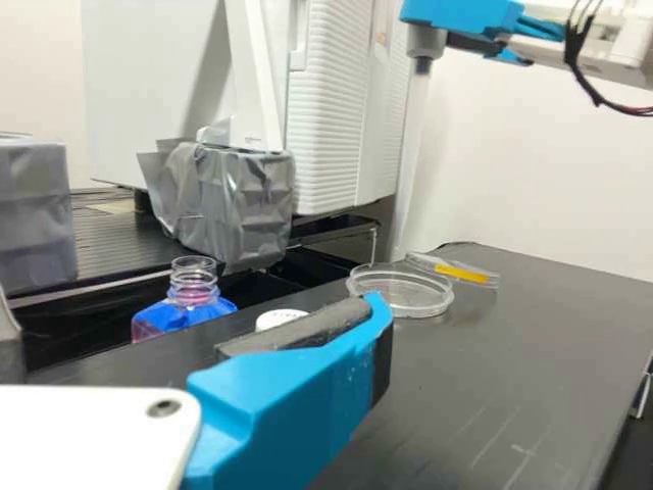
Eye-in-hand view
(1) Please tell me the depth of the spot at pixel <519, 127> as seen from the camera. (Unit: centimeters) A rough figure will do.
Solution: 68 centimeters.
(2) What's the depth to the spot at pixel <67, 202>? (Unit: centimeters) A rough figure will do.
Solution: 36 centimeters.
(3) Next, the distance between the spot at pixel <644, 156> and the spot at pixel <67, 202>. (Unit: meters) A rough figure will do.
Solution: 0.68 meters.
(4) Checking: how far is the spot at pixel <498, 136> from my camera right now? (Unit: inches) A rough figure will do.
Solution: 28 inches.
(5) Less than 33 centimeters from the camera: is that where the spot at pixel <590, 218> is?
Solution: No.
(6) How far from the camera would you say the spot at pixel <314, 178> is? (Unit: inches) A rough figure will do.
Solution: 21 inches.
